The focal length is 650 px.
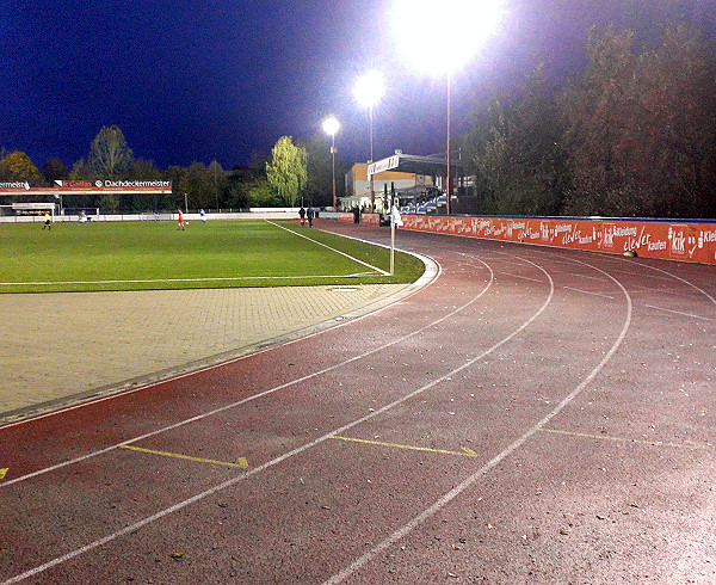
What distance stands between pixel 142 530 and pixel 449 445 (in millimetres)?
2615

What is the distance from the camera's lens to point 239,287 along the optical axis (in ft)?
53.4

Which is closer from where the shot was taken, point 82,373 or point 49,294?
point 82,373

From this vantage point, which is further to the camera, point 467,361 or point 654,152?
point 654,152

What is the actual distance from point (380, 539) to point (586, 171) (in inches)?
1492

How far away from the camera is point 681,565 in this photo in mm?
3725

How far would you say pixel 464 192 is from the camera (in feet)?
205

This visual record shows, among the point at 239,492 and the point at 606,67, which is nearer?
the point at 239,492

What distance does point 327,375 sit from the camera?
8023 millimetres

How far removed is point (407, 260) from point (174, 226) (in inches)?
1978

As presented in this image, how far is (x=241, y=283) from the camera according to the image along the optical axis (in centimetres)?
1689

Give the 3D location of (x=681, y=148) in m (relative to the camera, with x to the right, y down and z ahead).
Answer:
(15.76, -7.00, 31.70)

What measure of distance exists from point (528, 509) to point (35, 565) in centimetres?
310

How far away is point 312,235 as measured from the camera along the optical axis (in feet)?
143

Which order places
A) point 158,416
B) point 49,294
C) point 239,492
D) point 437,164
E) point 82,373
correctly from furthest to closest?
point 437,164 → point 49,294 → point 82,373 → point 158,416 → point 239,492

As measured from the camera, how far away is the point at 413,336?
10.3 meters

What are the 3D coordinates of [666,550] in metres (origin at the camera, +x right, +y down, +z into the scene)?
(1.84, 1.54, 3.88)

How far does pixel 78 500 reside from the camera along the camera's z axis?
4.62 m

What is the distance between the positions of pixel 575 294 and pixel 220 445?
11.2 m

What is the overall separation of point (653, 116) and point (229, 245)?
22158 mm

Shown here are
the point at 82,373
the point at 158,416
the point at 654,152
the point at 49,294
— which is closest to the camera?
the point at 158,416

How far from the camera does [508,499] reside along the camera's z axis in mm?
4598

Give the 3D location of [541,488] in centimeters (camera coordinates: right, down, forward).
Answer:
(134, 144, 477)
